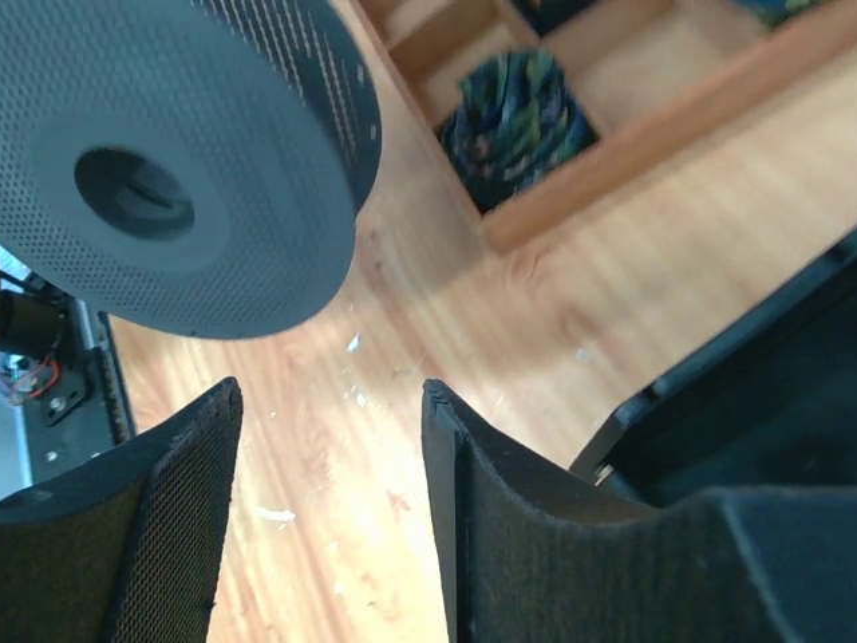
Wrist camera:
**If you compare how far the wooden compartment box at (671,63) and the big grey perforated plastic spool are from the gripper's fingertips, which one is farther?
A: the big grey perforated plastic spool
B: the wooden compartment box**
B: the wooden compartment box

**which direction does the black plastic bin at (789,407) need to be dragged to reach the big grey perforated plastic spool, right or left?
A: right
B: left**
B: left

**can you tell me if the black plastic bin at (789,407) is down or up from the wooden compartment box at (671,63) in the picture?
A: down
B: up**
A: down

